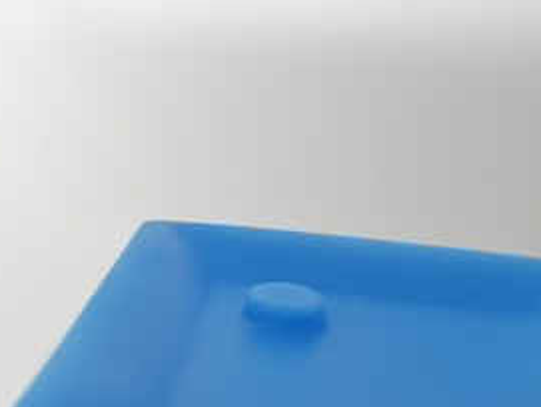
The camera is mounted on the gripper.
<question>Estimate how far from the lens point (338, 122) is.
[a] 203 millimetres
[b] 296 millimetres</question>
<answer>[a] 203 millimetres</answer>
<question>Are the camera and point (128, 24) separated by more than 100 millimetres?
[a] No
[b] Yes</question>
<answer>[b] Yes</answer>
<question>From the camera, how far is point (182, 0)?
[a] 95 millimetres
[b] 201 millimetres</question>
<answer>[b] 201 millimetres</answer>
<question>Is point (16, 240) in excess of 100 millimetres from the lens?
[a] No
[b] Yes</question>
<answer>[b] Yes</answer>
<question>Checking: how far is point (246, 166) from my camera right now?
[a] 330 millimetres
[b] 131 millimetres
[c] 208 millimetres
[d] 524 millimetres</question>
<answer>[c] 208 millimetres</answer>
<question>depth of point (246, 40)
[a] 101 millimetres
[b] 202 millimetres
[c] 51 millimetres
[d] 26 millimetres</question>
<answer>[b] 202 millimetres</answer>
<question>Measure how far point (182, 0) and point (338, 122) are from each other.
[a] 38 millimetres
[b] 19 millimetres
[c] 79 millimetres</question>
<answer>[a] 38 millimetres</answer>
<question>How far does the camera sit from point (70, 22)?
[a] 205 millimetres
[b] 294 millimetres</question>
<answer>[a] 205 millimetres</answer>
